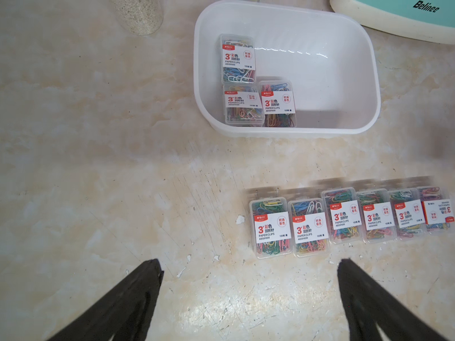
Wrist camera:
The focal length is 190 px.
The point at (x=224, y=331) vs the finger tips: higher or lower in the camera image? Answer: lower
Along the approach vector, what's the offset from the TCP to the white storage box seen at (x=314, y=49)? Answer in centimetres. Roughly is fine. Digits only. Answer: 30
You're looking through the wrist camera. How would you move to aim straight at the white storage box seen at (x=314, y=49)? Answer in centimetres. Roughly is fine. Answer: right: 11, then up: 11
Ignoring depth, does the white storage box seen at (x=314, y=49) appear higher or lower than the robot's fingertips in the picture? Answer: higher
